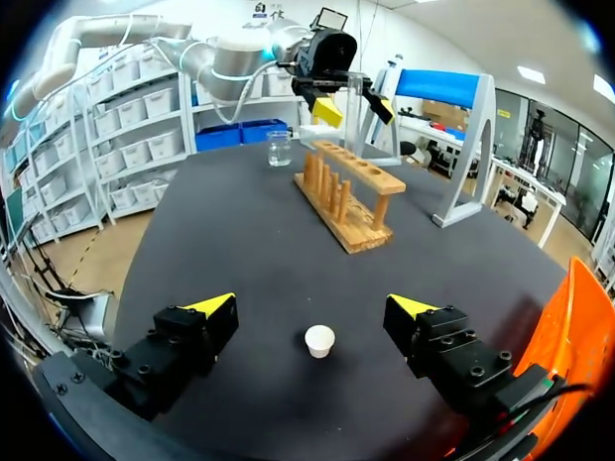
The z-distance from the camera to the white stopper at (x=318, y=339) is 5.4 inches.
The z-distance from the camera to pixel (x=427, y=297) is 7.4 inches.
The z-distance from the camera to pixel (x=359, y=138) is 18.8 inches.
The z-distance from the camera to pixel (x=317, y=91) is 8.8 inches.
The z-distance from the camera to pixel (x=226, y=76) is 12.0 inches.
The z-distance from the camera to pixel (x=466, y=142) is 9.1 inches.
